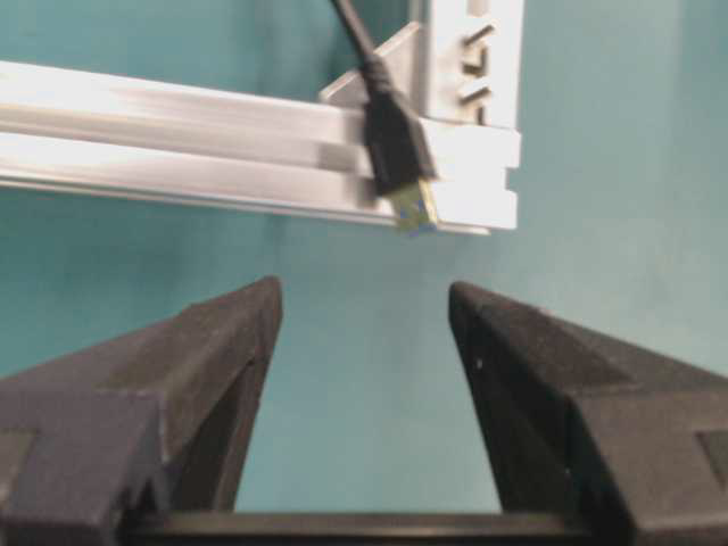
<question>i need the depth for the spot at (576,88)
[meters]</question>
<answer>roughly 0.255 metres</answer>
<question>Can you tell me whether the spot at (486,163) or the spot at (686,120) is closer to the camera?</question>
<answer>the spot at (486,163)</answer>
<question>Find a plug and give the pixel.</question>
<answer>(398,148)</answer>
